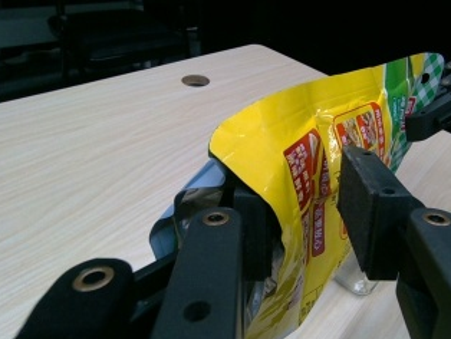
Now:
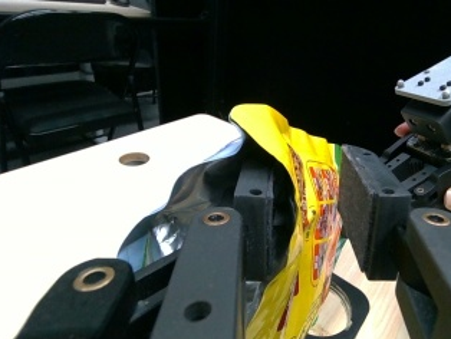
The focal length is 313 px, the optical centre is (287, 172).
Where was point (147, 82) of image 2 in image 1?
[192, 17]
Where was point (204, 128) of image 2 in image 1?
[257, 57]
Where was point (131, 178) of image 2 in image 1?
[194, 97]
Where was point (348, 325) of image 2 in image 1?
hidden
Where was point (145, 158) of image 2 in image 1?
[205, 81]
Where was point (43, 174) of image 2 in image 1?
[117, 88]
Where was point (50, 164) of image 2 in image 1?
[122, 79]
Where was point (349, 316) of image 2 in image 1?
hidden
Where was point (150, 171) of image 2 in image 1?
[210, 92]
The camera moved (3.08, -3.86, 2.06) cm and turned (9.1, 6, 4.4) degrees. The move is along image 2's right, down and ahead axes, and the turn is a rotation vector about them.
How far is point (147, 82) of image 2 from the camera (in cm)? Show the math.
In image 1: (192, 17)
Lens distortion: small
Without the rotation = (192, 17) rotated by (-9.1, -6, -4.4) degrees = (152, 79)
Parallax in x = 152 − 147 = 5 px, too small to triangulate
Depth ≈ 189.2 cm
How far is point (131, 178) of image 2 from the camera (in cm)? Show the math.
In image 1: (194, 97)
Lens distortion: small
Without the rotation = (194, 97) rotated by (-9.1, -6, -4.4) degrees = (156, 155)
Parallax in x = 156 − 131 = 25 px
Pixels from centre = 156 − 287 = -131 px
Depth = (focal length × move right − pixels from centre × move ahead) / parallax = (313 × 3.08 − (-131) × 2.06) / 25 = (964.04 − (-269.86)) / 25 = 1233.9 / 25 = 49.4 cm
